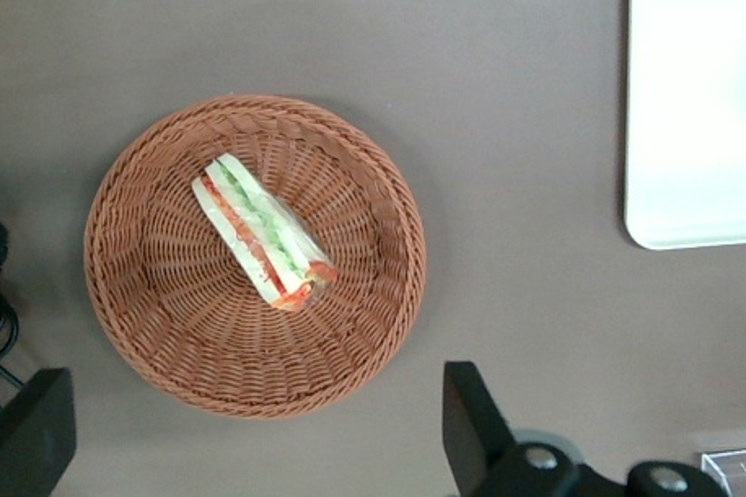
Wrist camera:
Q: In the direction the fingers point, how far is the sandwich @ <266, 232> ahead of the jaws? A rough figure will do. Write numbers in words.
A: thirty-three centimetres
Q: how far sideways is the sandwich @ <266, 232> from the tool tip
A rough figure will do. Write numbers in words.
A: five centimetres left
